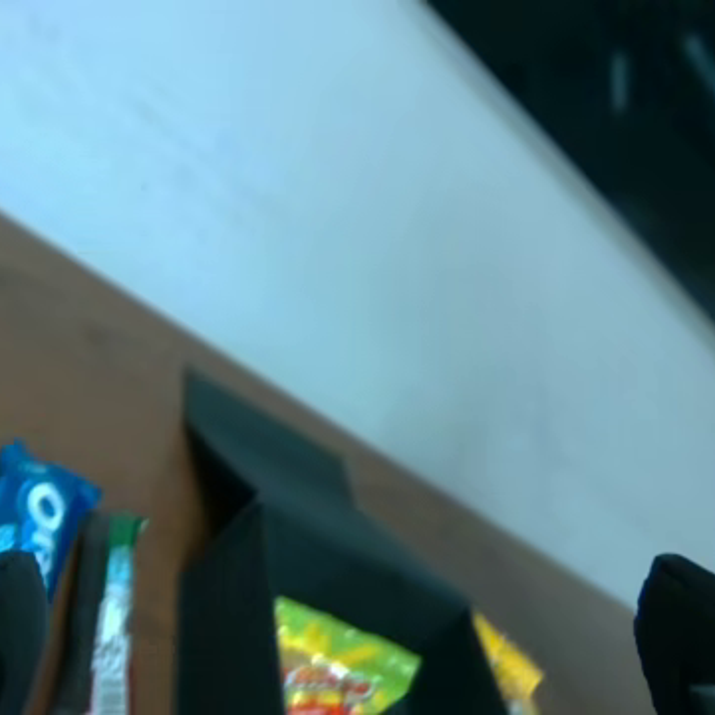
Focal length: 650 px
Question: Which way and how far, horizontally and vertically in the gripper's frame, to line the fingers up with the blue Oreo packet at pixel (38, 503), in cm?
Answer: 14.6 cm to the left, 13.1 cm down

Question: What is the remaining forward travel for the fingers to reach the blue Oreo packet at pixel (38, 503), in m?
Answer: 0.180 m

